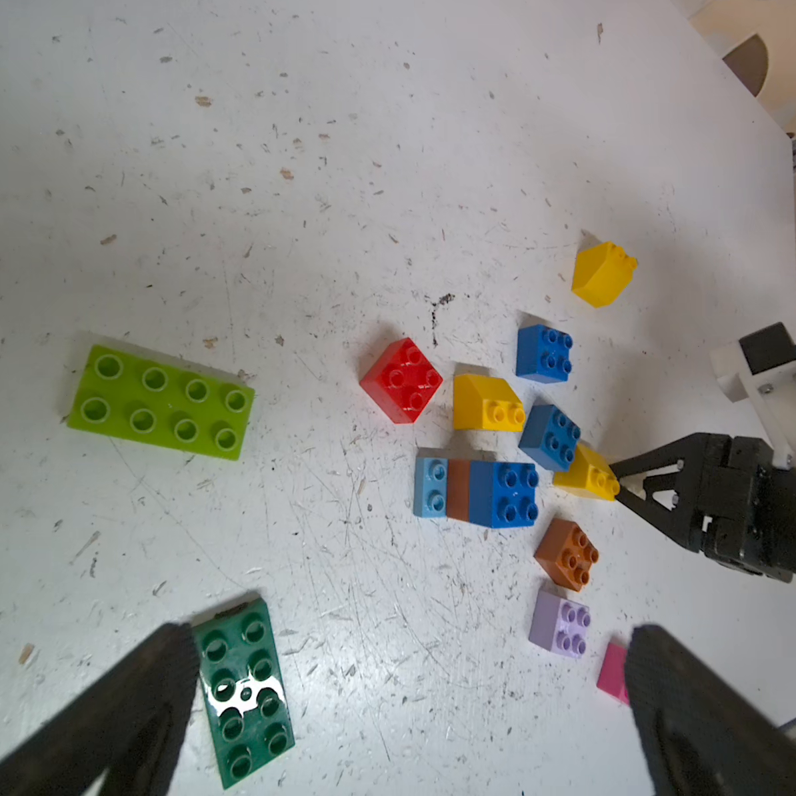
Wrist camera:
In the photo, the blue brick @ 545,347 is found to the right of the gripper.
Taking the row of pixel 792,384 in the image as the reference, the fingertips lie below it.
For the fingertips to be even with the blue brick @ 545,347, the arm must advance 0.22 m.
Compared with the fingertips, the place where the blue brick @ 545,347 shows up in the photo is higher.
